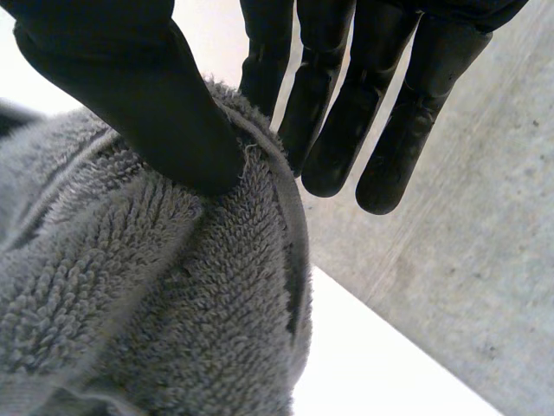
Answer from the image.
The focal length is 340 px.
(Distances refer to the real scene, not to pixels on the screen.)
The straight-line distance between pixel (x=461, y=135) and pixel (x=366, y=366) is 42 cm.
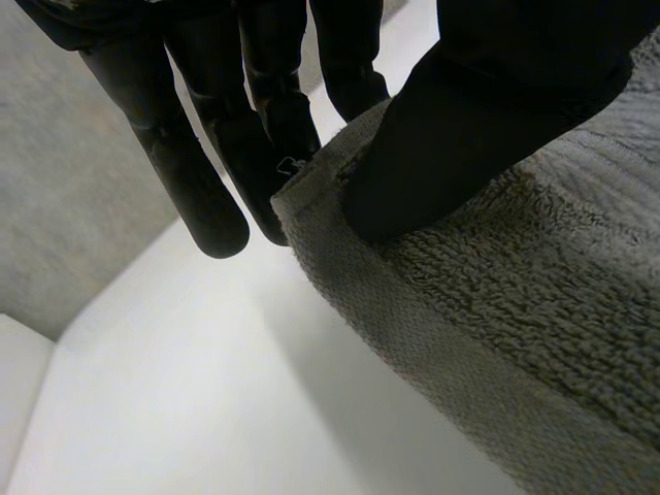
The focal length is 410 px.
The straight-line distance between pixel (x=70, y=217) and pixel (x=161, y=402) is 36 cm.
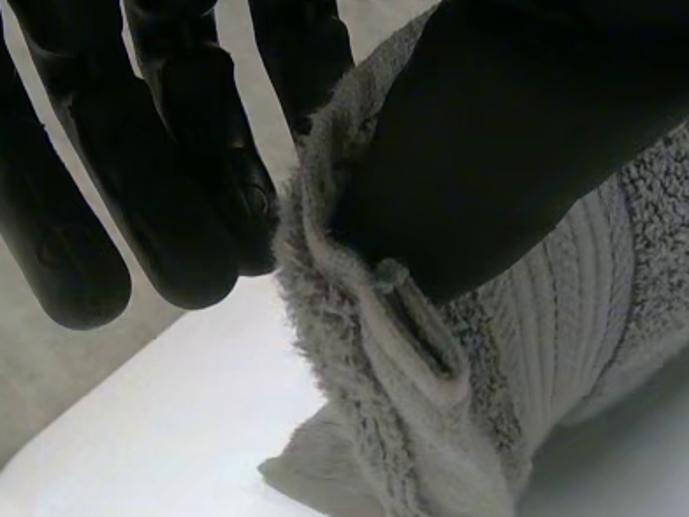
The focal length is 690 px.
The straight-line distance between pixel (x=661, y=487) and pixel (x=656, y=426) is 3 cm.
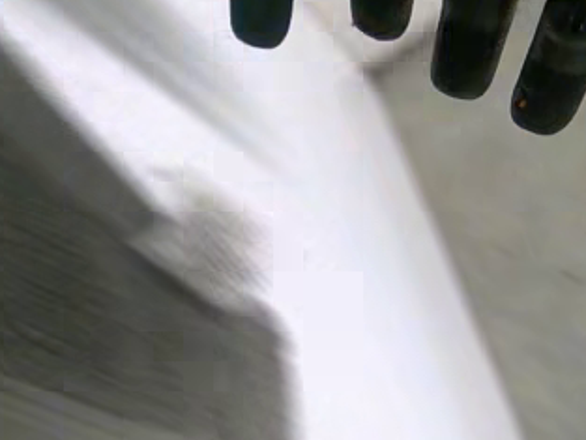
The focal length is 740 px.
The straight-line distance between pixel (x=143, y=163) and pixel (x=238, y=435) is 13 cm.
